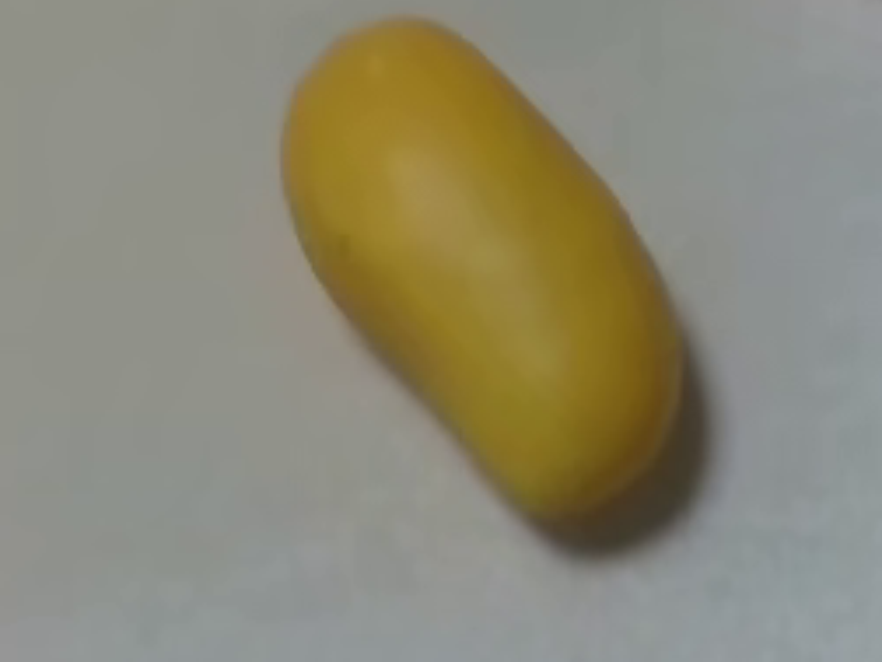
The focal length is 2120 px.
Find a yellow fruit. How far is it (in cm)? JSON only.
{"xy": [460, 232], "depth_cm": 42.4}
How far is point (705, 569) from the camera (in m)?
0.454
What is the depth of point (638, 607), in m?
0.451
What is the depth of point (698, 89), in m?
0.497
